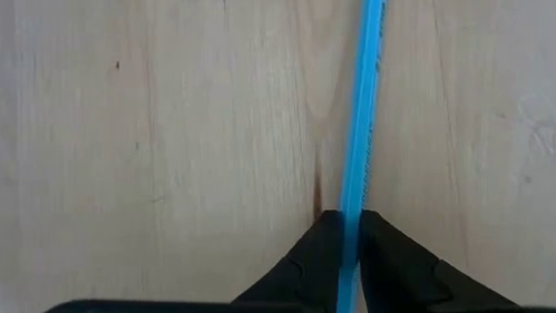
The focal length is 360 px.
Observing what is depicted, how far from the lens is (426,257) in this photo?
2.81 inches

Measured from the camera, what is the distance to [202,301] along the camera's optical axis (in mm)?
97

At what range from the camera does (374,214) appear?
0.095 m

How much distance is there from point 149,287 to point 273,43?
73mm

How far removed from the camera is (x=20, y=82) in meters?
0.107

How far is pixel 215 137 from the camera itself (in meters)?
0.098

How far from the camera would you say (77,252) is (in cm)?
10.1

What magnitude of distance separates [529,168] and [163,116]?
98mm

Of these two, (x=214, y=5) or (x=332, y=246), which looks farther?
(x=214, y=5)

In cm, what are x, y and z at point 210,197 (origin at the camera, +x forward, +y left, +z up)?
(9.7, 1.8, -1.1)

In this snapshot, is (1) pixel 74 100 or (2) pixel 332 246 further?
(1) pixel 74 100

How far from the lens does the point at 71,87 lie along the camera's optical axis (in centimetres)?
10.5

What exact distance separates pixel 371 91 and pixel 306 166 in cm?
2.6

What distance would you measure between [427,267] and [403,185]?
2.8 cm

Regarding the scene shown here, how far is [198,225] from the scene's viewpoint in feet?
0.318

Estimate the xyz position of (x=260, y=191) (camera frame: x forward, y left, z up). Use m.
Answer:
(0.095, 0.005, -0.009)

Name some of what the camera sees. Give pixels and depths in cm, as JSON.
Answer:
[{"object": "pen", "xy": [367, 108], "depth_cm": 9.4}]
